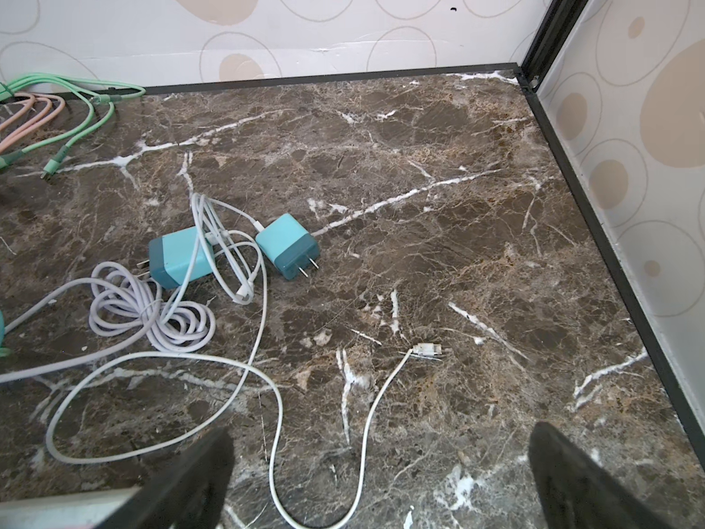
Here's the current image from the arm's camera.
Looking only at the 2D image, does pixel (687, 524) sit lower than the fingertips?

yes

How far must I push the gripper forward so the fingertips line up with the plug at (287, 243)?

7.7 inches

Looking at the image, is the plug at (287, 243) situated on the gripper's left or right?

left

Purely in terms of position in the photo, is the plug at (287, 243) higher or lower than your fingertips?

higher

